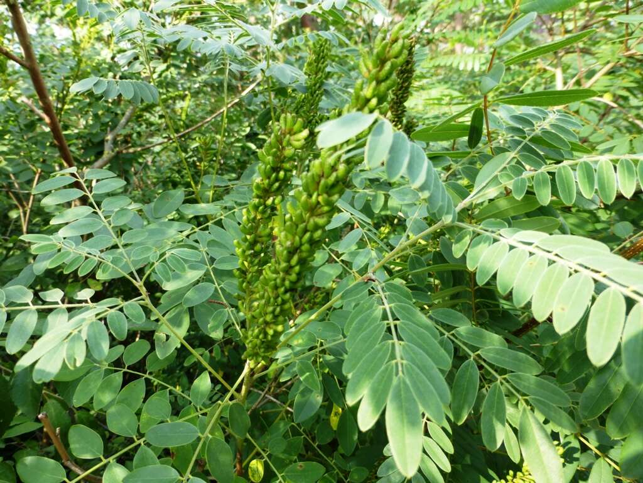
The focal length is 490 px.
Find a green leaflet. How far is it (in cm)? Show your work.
Pixel: (404, 427)
Edge pixels: (399, 375), (409, 477)
Apparent size = √((409 - 399)² + (477 - 375)²) = 102 px
Physical size ≈ 3.8 cm
Distance from the camera = focal length · physical size / apparent size = 490 · 3.8 / 102 = 18.3 cm
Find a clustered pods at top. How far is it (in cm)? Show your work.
Pixel: (314, 207)
Edge pixels: (245, 354), (399, 24)
Apparent size = √((399 - 245)² + (354 - 24)²) = 364 px
Physical size ≈ 16.8 cm
Distance from the camera = focal length · physical size / apparent size = 490 · 16.8 / 364 = 22.6 cm
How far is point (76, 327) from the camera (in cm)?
24.0
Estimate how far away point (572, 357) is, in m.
0.26
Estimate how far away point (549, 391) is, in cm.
24.2
